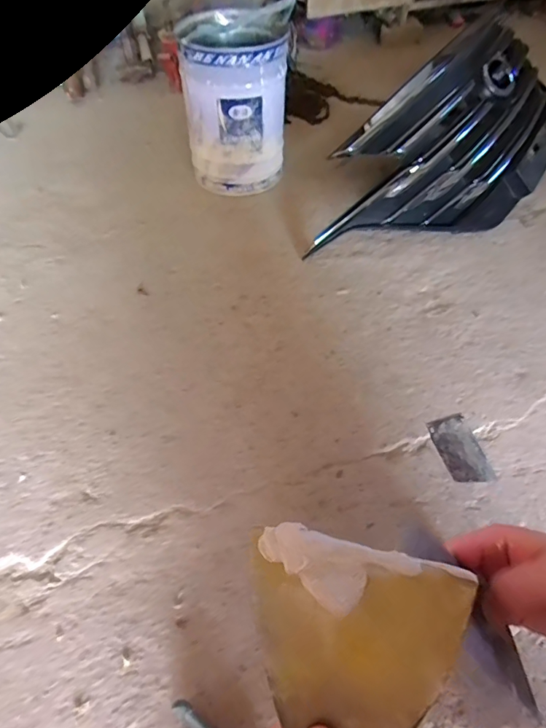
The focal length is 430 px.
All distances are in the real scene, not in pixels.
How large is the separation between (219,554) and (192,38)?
3.649 feet

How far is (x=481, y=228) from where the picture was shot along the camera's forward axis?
1179mm

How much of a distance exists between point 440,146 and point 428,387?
0.863 metres

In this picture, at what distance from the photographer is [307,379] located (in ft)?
2.789

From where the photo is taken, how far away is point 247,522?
68.9 centimetres

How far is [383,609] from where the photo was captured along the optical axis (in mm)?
182

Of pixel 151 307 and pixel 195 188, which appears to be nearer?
pixel 151 307

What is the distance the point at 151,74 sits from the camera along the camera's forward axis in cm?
169.9

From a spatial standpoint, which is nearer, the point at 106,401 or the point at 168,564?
the point at 168,564

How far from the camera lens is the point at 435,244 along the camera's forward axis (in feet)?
3.677

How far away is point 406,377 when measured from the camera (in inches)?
33.61

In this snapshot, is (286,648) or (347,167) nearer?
(286,648)

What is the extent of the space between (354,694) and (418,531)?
559 mm

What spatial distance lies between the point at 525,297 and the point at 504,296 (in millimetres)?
41

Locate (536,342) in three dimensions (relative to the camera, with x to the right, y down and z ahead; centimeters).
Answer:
(54.0, -4.2, 91.0)

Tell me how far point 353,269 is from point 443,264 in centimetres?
23.1

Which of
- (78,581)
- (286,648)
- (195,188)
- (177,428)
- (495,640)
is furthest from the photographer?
(195,188)

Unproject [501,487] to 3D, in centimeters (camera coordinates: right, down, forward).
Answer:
(38.3, 20.9, 73.3)

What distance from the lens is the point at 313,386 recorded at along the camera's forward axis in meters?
0.839

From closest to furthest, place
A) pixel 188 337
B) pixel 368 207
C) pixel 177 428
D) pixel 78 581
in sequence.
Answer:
pixel 78 581
pixel 177 428
pixel 188 337
pixel 368 207

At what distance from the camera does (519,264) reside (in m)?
1.106

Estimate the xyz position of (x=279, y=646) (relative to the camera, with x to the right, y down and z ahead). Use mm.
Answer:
(3, 128, 190)

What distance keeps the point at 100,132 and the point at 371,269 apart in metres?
1.098
